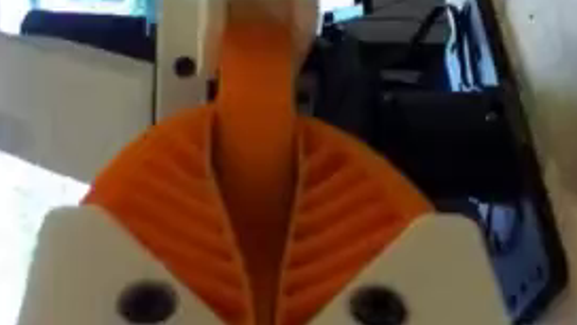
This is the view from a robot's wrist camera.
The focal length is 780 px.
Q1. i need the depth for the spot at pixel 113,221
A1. The spot at pixel 113,221 appears at a camera distance of 13.2 cm.

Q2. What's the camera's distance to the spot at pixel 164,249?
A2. From the lens, the spot at pixel 164,249 is about 12.8 cm away.

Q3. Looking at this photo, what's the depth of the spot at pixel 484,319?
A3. Measured from the camera, the spot at pixel 484,319 is 11.8 cm away.

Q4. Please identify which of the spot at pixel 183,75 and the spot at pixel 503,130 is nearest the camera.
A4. Of the spot at pixel 183,75 and the spot at pixel 503,130, the camera is closer to the spot at pixel 183,75.

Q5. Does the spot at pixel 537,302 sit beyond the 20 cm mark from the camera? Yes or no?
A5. Yes.

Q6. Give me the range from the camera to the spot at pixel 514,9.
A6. Looking through the camera, the spot at pixel 514,9 is about 45.8 cm away.

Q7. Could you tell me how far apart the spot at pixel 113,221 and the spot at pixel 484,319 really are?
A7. Measured in 3D, the distance from the spot at pixel 113,221 to the spot at pixel 484,319 is 6.1 cm.

